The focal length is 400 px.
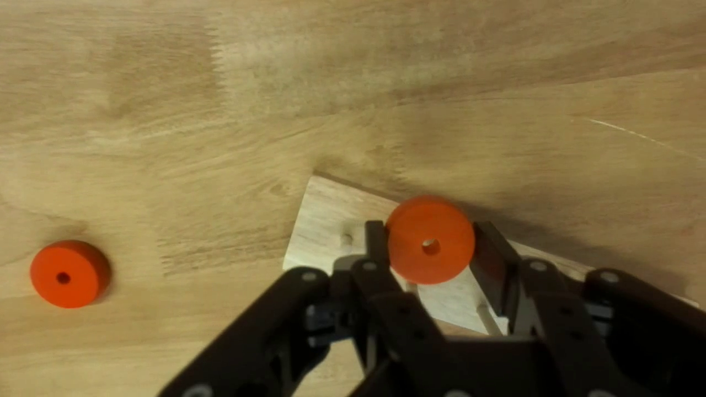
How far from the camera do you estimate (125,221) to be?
0.21 m

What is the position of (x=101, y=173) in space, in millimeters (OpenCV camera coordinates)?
(-130, -14, 208)

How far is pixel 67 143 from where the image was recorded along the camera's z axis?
20.4 centimetres

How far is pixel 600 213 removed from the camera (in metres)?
0.21

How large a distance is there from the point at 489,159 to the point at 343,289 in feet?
0.40

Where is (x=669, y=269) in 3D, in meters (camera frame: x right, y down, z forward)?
(0.172, 0.037, 0.221)

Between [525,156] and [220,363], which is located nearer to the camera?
[220,363]

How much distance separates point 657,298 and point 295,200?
6.09 inches

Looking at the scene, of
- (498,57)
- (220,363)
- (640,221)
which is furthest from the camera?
(640,221)

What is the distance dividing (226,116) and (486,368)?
166 mm

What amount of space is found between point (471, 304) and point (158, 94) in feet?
0.63

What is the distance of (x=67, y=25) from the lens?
0.19 meters

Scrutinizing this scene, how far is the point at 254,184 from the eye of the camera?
210 millimetres

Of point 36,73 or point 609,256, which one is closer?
point 36,73

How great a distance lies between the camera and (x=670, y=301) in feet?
0.35

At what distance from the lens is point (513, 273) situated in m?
0.13

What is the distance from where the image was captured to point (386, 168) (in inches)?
8.15

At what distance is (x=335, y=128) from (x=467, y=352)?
0.447 feet

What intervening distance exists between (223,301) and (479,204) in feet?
0.49

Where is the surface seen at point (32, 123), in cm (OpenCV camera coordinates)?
(-16.0, -3.8, 20.2)

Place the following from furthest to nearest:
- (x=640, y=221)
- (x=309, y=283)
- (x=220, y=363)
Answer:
(x=640, y=221) > (x=309, y=283) > (x=220, y=363)

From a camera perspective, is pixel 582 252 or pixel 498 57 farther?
pixel 582 252

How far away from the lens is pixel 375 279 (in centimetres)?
11.9
